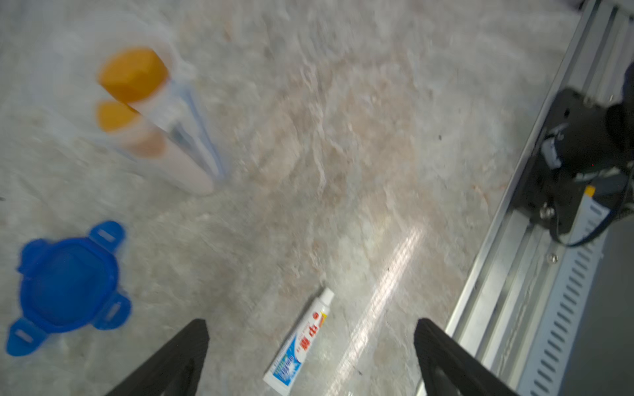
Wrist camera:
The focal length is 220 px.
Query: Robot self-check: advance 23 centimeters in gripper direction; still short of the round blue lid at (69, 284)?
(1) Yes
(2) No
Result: 2
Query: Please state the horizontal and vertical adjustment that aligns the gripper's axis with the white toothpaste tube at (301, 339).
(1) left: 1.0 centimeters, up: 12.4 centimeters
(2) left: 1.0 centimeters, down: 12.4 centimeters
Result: 2
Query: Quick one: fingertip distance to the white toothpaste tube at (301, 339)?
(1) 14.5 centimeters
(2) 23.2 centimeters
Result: 1
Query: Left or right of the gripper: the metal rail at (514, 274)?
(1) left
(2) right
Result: 2
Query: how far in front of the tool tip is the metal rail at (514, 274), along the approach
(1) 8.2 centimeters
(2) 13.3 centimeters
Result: 2
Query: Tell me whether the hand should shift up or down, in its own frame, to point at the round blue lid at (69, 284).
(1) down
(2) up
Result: 1
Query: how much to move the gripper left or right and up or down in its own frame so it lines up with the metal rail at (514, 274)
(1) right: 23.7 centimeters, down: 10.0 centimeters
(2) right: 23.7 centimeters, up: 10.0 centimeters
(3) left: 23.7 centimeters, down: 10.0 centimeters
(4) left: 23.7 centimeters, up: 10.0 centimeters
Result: 1
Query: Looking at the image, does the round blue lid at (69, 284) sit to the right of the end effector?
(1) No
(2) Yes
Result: 1
